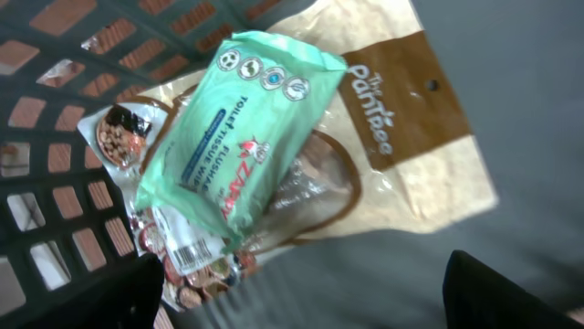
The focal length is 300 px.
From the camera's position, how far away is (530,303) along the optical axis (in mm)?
65

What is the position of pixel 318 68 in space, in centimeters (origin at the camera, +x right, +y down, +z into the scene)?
(1.4, -5.4, 16.3)

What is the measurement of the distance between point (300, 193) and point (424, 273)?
97 millimetres

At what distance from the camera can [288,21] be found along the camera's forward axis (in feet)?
0.59

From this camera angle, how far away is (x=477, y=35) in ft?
0.57

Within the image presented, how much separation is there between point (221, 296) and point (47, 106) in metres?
0.17

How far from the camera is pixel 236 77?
6.43 inches

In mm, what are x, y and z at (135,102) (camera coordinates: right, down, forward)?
(-107, -42, 199)

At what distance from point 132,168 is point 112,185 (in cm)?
2.7

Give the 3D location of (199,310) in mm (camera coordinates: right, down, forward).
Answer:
(-71, 108, 221)

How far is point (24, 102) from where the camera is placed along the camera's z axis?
0.15m

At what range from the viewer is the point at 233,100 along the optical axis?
0.16 m

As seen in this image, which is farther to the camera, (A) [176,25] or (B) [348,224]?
(B) [348,224]

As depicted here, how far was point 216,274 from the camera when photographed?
0.633ft

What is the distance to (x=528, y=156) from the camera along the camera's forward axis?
171 millimetres

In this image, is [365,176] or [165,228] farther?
[165,228]

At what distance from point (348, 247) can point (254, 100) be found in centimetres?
11.4

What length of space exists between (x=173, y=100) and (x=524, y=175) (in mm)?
223

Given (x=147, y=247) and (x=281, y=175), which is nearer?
(x=281, y=175)

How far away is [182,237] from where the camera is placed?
0.616ft

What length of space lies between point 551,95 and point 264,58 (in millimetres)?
165
